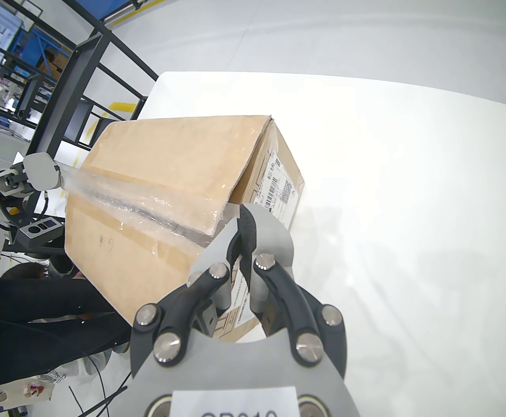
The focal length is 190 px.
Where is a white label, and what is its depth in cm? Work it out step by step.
Location: (267, 401)
Endpoints: (172, 401), (297, 401)
Apparent size = 297 - 172 = 125 px
Actual size ≈ 3.1 cm
Depth = focal length × actual size / apparent size = 190 × 3.1 / 125 = 4.7 cm
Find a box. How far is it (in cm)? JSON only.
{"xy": [238, 160], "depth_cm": 15.5}
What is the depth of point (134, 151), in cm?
23.3
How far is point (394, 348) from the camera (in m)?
0.214
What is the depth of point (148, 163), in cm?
21.0
